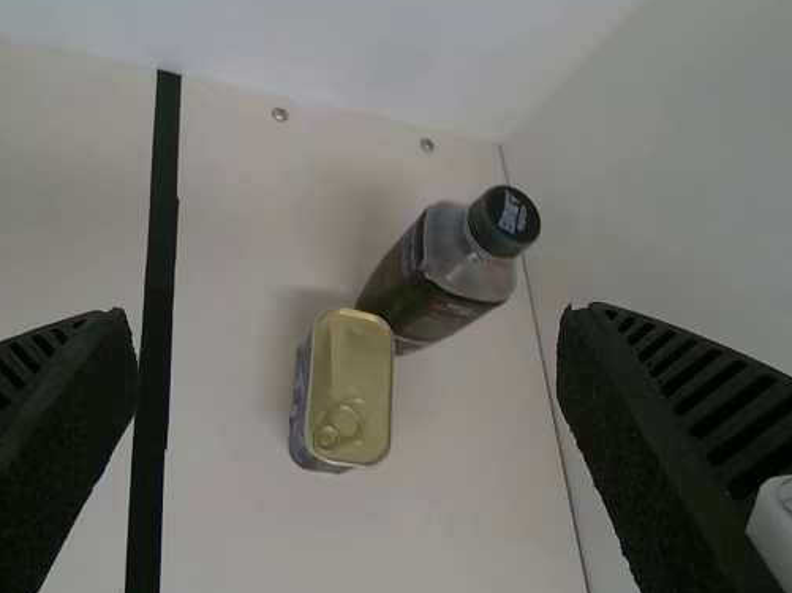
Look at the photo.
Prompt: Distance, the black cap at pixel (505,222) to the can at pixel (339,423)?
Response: about 15.7 centimeters

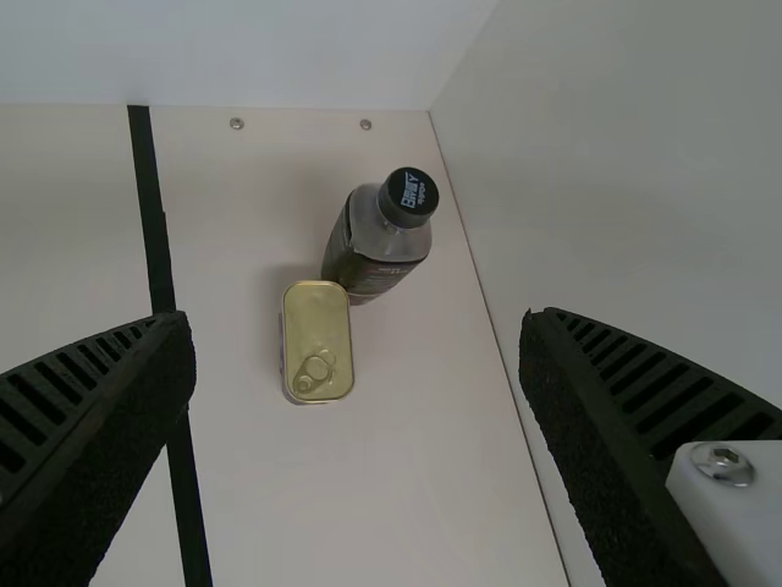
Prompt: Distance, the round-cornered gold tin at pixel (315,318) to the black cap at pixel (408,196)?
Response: about 13.5 centimeters

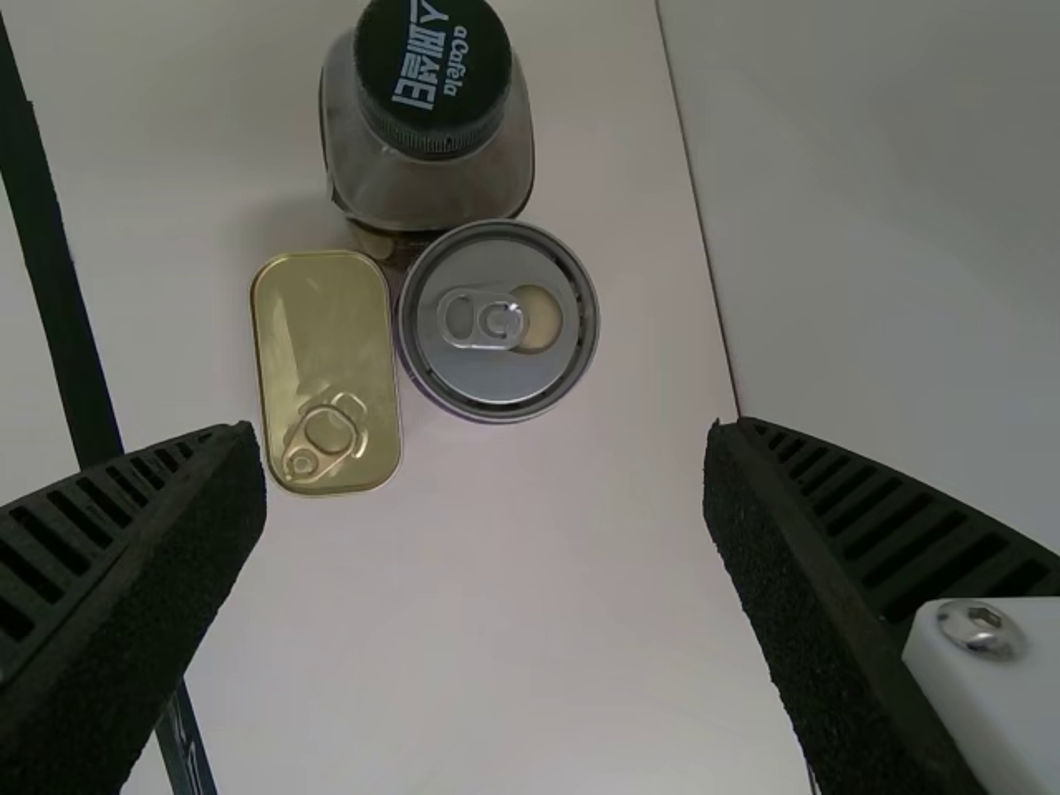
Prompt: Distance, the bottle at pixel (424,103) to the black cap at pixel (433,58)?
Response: about 1.1 centimeters

